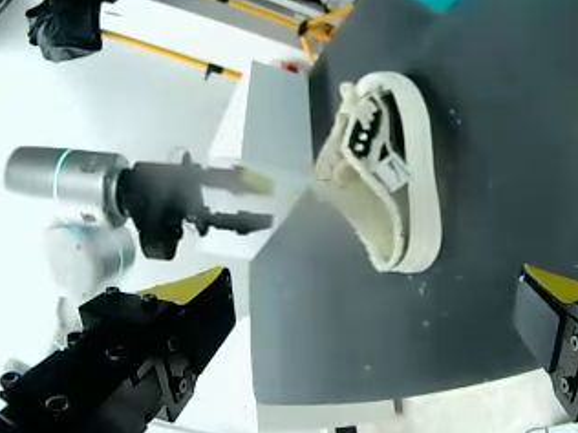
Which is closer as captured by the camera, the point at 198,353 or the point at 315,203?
the point at 198,353

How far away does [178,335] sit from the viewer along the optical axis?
92mm

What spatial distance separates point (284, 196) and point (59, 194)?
43.5cm

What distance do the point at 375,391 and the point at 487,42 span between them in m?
0.424

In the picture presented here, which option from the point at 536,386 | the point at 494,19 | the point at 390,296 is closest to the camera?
the point at 494,19

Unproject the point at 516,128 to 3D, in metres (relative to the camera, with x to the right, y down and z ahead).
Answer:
(0.199, -0.073, 0.291)

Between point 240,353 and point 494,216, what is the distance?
159.6cm

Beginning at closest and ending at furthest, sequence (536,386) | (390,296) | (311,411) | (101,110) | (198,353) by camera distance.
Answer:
(198,353) < (390,296) < (536,386) < (311,411) < (101,110)

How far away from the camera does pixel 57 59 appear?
1447 millimetres

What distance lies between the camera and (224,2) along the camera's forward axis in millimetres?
2080

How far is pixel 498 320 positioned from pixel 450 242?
0.322 ft

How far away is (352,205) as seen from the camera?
1.343 feet

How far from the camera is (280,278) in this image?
2.556 ft

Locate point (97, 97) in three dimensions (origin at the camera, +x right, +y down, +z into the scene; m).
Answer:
(-1.093, -0.584, 1.895)

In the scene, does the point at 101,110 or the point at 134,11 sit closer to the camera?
the point at 101,110

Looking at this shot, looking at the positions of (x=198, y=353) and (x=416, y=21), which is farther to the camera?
(x=416, y=21)

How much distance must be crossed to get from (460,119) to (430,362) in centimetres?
25.6

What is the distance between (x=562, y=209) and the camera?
0.240 m

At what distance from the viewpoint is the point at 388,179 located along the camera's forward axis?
1.249 feet

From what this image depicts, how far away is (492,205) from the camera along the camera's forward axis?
1.014 ft

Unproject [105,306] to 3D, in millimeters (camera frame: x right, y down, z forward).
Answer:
(-47, 24, 88)

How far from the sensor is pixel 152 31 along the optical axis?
213.0cm

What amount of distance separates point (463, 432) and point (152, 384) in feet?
4.640
